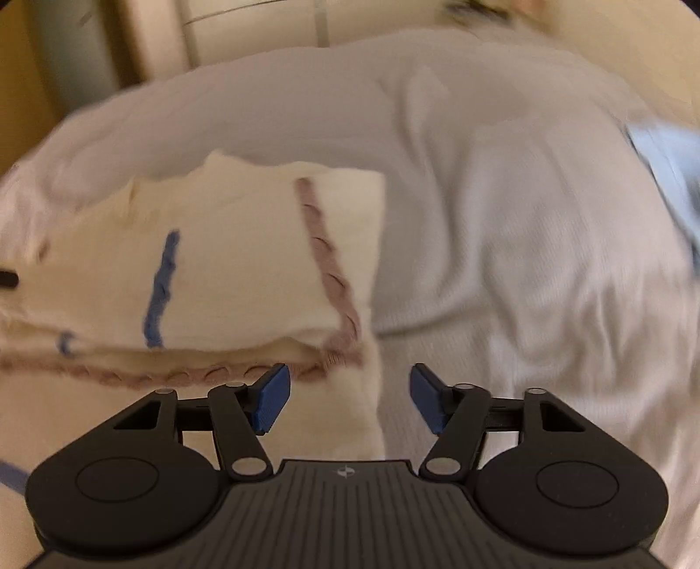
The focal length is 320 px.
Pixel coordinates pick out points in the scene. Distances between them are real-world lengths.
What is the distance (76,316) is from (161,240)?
0.098m

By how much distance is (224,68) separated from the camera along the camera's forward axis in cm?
57.4

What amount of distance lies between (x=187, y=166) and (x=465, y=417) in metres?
0.356

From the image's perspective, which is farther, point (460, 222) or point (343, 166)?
point (343, 166)

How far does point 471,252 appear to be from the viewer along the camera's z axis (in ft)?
0.647

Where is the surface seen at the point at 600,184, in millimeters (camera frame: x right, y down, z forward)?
(215, -96, 201)

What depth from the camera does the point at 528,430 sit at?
2.54 inches

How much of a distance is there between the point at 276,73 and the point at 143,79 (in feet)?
5.814

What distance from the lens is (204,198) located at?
253 mm

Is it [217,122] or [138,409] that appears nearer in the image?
[138,409]

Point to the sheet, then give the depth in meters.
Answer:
(502, 218), 0.204 meters

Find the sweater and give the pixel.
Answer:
(228,262)

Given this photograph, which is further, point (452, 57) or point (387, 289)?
point (452, 57)

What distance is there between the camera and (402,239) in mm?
209

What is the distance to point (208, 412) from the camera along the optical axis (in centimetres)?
8.2

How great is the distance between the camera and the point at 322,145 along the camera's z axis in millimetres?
291

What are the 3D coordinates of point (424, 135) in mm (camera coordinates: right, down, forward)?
(72, -150, 270)

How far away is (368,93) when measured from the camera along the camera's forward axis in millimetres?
353

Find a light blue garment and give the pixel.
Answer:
(669,166)

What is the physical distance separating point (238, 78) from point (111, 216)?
0.402 metres
